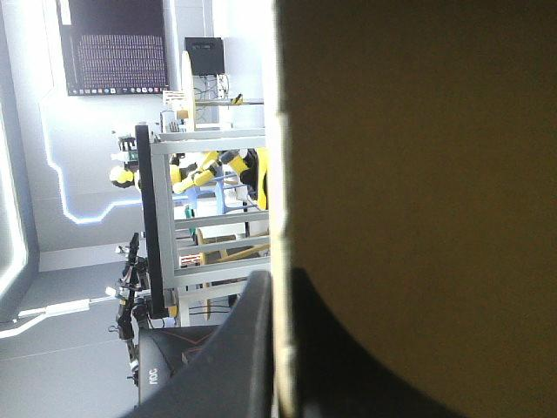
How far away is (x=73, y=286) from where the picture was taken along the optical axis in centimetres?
430.7

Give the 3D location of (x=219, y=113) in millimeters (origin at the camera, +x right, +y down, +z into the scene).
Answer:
(-600, -804, 4673)

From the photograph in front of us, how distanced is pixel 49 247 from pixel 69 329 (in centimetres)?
162.5

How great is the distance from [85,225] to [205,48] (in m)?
2.361

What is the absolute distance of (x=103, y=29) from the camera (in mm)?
4546

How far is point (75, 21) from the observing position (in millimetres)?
4453

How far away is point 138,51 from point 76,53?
0.621 metres

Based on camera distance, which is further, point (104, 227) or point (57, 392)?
point (104, 227)

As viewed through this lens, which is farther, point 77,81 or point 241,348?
point 77,81

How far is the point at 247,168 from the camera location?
325.3cm

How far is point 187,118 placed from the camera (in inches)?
164.02

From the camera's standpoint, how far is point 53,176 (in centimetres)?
459.7

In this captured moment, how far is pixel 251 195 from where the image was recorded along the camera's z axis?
3.320m

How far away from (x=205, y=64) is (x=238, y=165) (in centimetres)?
191.1

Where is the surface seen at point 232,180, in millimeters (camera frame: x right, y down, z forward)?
(-373, -61, 3789)

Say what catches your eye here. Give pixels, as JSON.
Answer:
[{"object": "board", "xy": [417, 156]}]

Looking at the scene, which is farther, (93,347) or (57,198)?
(57,198)

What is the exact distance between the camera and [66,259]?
4668 millimetres
